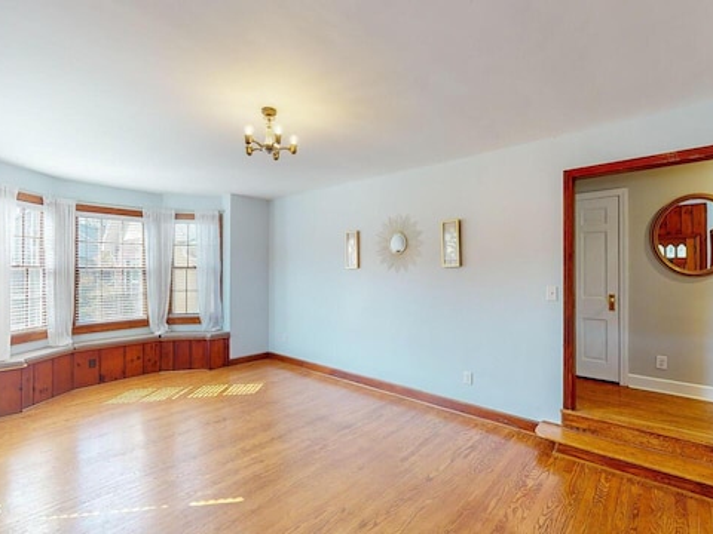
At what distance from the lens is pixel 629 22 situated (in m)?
1.65

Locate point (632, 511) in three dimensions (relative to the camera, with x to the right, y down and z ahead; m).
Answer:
(1.60, 1.42, 2.14)

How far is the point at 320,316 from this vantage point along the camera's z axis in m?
5.14

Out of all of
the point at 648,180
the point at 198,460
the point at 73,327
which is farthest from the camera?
the point at 73,327

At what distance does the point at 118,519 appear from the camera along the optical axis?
209cm

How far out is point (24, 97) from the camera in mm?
2375

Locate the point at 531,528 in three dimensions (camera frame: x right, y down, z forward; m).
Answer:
(0.95, 1.42, 2.01)

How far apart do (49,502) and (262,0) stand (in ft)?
9.73

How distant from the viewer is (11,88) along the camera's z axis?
2258mm

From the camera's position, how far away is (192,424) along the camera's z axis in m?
3.37

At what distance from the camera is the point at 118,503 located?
7.34ft

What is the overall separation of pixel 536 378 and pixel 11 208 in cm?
533

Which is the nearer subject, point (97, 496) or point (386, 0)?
point (386, 0)

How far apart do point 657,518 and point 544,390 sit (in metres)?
1.11

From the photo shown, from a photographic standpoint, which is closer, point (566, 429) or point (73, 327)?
point (566, 429)

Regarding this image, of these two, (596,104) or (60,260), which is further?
(60,260)

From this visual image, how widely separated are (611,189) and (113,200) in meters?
6.04

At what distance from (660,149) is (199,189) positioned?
4.95 m

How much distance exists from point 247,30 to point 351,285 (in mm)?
3343

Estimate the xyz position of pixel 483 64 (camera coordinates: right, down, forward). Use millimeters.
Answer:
(681, -1087, 1991)

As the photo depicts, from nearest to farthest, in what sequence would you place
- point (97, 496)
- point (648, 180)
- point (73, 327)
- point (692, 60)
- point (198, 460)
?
point (692, 60) < point (97, 496) < point (198, 460) < point (648, 180) < point (73, 327)

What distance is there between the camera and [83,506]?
2.20 metres

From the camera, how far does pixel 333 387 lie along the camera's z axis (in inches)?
174
